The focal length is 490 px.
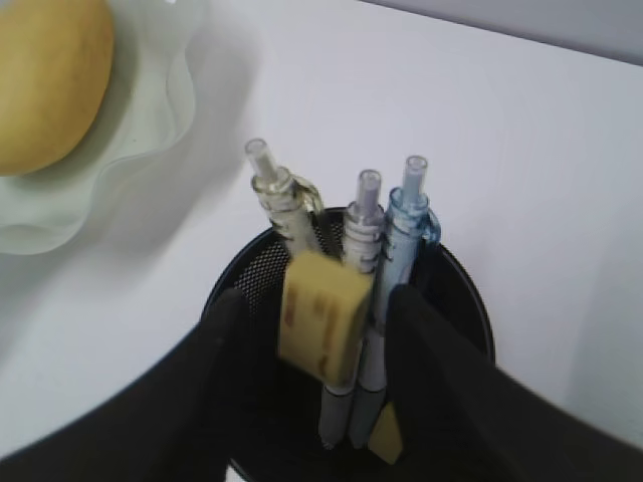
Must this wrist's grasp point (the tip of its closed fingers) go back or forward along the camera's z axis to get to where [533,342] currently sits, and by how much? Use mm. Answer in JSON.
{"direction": "forward", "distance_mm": 79}

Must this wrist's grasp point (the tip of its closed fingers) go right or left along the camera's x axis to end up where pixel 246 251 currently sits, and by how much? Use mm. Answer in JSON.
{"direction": "left", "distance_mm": 21}

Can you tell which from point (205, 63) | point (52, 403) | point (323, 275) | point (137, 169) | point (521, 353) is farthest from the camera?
point (205, 63)

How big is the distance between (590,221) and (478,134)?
0.202ft

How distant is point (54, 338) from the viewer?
229 mm

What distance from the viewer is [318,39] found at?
272 mm

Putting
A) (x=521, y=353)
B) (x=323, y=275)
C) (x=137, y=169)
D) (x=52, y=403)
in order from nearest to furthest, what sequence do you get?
1. (x=323, y=275)
2. (x=521, y=353)
3. (x=52, y=403)
4. (x=137, y=169)

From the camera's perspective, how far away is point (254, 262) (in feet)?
0.49

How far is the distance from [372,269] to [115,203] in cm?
16.6

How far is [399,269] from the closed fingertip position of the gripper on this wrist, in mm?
26

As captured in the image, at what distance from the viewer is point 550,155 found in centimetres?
22.4

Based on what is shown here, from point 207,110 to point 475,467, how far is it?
238 mm

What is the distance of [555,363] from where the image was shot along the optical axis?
7.73 inches

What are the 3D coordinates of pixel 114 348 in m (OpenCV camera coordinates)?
(-0.094, 0.057, 0.223)

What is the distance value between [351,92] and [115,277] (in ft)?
0.49

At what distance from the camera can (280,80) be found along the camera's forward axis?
0.27 meters

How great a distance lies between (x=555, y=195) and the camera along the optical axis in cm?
21.8

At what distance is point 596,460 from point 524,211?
173 millimetres

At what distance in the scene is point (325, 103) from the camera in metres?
0.26

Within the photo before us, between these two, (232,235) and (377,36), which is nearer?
(232,235)

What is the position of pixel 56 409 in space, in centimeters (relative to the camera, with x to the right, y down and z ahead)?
(-11.7, 8.2, 21.8)

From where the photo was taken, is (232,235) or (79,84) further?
(79,84)

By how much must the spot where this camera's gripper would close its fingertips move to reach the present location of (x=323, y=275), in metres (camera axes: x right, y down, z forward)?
(0.001, -0.012, 0.005)

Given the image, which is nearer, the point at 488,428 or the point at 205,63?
the point at 488,428

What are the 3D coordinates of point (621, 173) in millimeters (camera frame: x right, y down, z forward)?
(130, -22, 218)

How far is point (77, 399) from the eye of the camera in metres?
0.22

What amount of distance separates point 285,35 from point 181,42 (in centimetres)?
5.8
